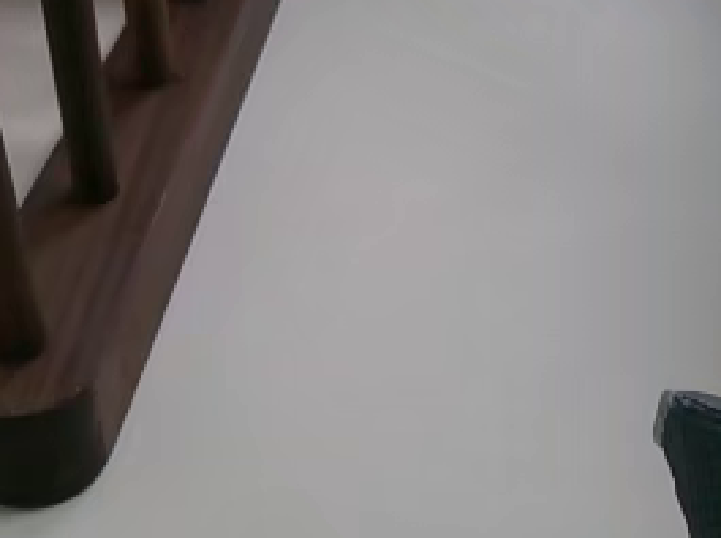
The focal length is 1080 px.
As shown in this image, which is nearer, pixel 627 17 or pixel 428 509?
pixel 428 509

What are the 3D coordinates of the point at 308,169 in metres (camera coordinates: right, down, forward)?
(-0.011, -0.020, 0.221)

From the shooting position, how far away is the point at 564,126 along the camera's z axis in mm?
237

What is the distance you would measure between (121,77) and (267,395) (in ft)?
0.257

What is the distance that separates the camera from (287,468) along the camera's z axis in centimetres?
16.1

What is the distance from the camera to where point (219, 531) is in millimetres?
151

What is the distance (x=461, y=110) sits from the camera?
0.788ft

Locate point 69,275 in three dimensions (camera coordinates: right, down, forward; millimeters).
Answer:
(-46, 1, 166)

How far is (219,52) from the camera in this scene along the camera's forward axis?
0.738ft

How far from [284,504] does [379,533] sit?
1.4 cm

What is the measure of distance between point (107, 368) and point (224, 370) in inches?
1.01

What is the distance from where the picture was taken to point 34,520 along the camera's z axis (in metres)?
0.150

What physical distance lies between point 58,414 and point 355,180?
0.091 meters

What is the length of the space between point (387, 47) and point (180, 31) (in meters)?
0.054

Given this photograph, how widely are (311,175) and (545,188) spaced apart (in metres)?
0.046

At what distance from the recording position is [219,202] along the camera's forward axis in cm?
21.1

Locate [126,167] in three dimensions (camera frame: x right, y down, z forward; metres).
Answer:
(-0.042, -0.018, 0.190)

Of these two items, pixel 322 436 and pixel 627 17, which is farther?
pixel 627 17

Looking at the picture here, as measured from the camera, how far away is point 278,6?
274 millimetres

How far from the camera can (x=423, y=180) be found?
0.219 meters
